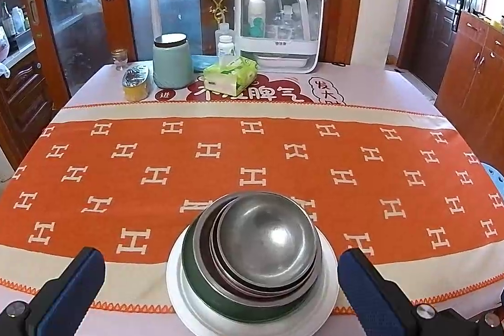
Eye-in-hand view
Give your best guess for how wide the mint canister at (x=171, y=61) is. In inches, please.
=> 4.2
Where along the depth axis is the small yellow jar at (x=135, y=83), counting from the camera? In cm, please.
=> 68.8
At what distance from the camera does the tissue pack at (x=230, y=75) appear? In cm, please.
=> 67.2
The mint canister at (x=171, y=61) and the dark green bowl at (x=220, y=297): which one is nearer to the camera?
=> dark green bowl
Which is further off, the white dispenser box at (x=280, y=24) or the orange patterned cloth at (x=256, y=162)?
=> white dispenser box
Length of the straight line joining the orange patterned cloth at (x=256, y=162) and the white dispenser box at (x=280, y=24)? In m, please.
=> 0.484
